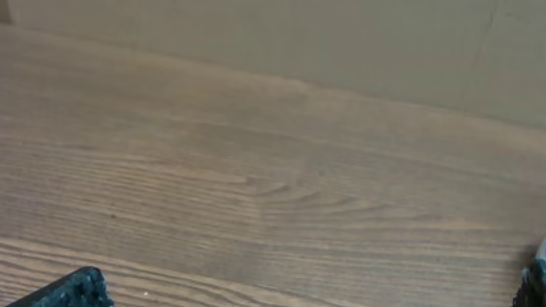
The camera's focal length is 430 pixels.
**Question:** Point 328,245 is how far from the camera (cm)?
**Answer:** approx. 34.4 centimeters

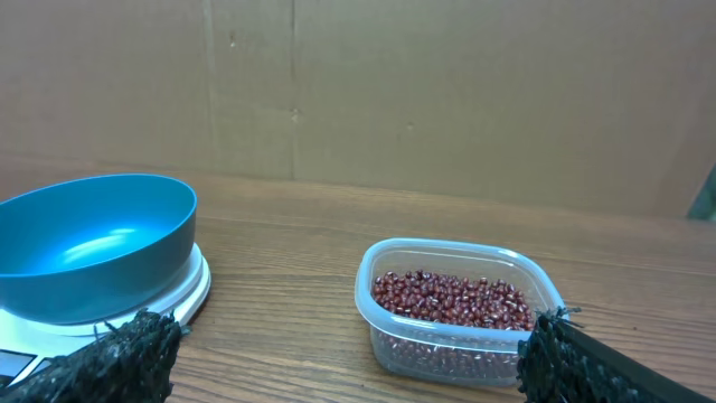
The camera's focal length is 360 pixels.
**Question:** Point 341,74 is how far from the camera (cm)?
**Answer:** approx. 56.9 centimeters

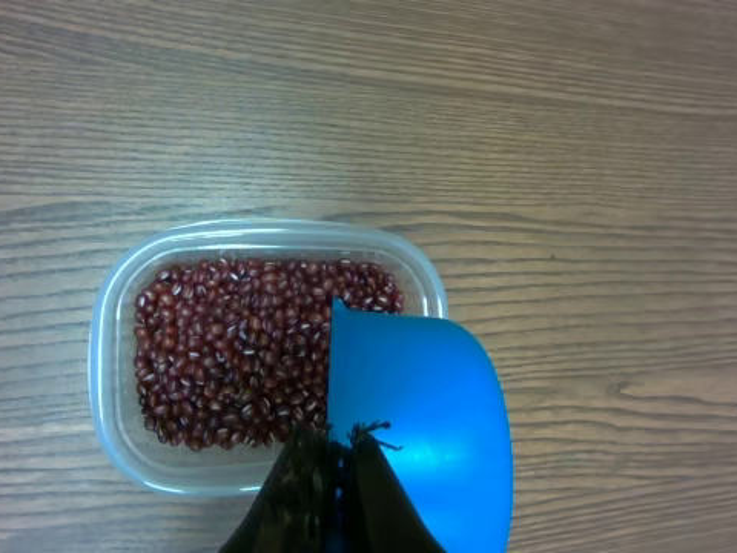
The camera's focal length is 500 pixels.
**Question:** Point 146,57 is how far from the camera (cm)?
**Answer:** approx. 28.1 centimeters

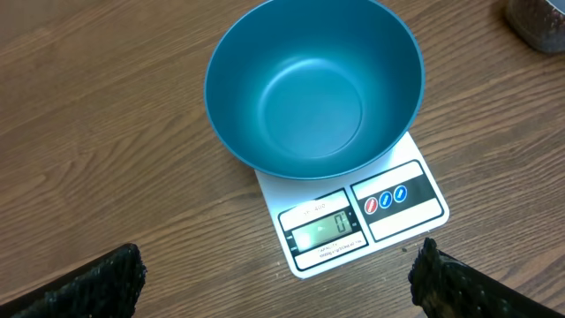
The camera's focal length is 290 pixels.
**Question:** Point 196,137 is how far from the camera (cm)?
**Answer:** approx. 33.5 centimeters

